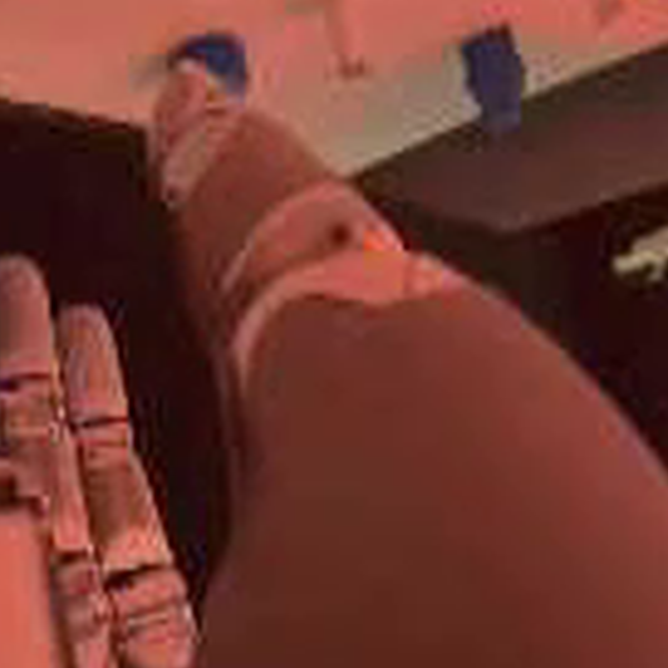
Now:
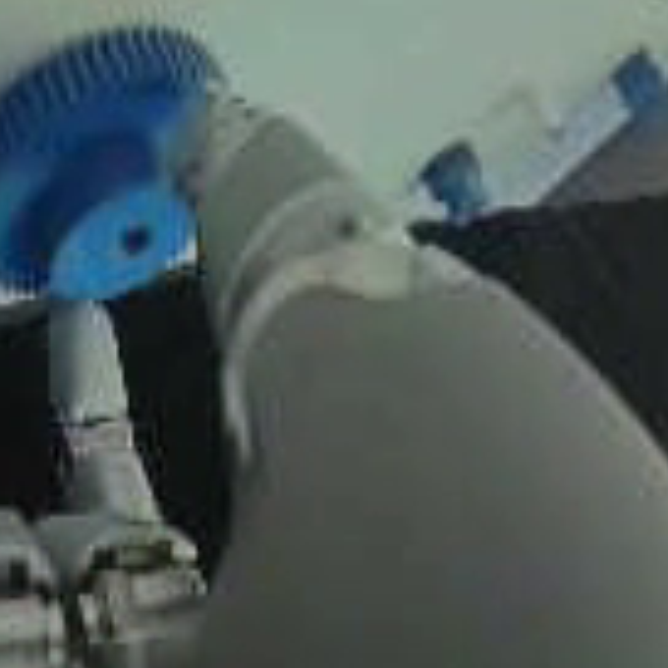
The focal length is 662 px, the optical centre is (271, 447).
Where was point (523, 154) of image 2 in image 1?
[317, 92]
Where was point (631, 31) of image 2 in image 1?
out of view
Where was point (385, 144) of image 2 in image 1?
out of view
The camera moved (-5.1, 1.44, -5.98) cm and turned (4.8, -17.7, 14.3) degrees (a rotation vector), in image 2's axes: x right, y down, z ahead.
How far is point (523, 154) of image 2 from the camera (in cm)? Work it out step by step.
Same point in image 1: (317, 92)
Lens distortion: too large to triangulate
Depth by eye: about 29.4 cm
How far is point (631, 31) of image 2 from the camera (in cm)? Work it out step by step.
Same point in image 1: out of view, so can't triangulate
Depth by eye: about 22.4 cm
